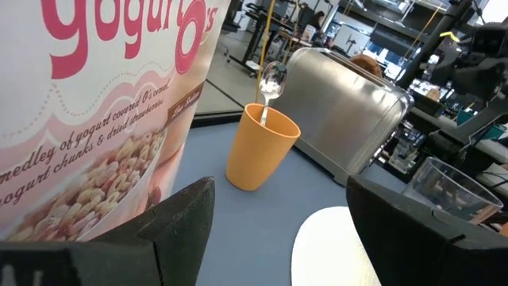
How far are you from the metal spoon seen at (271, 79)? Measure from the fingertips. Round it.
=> roughly 27 centimetres
